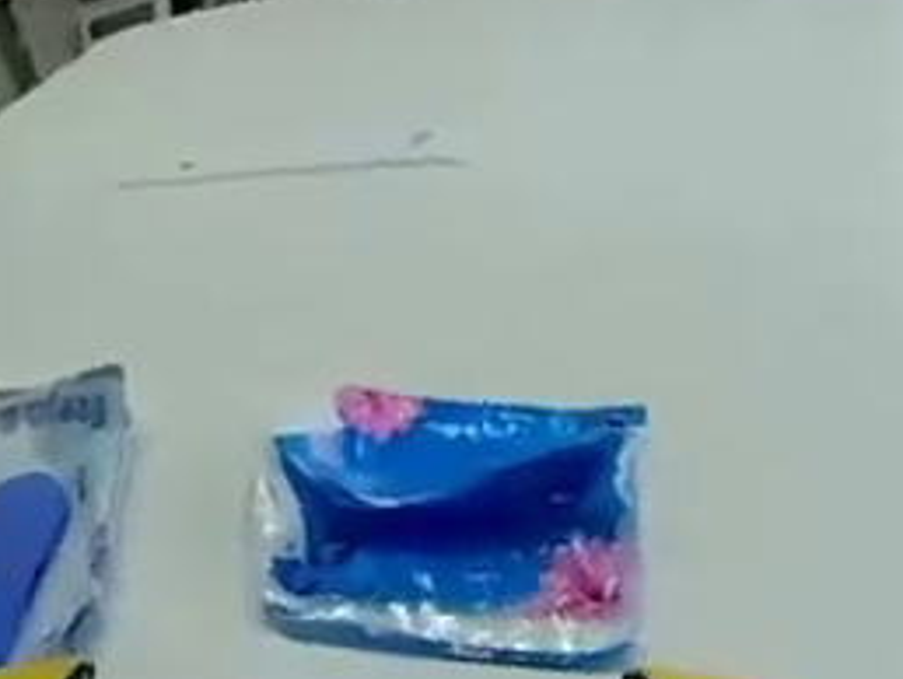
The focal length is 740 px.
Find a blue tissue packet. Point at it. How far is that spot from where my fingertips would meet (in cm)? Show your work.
Where the fingertips would meet: pixel (407, 653), depth ≈ 12.8 cm
Blue tissue packet: pixel (456, 523), depth ≈ 25.0 cm
Forward = object depth − fingertip depth = 25.0 − 12.8 = 12.2 cm
Right of the fingertips ≈ 2.7 cm
Down from the fingertips ≈ 0.4 cm
Straight-line distance = √(forward² + right² + down²) = √(12.2² + 2.7² + 0.4²) = 12.5 cm
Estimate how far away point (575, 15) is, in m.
0.679
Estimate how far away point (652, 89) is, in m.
0.507
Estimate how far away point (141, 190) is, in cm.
58.2
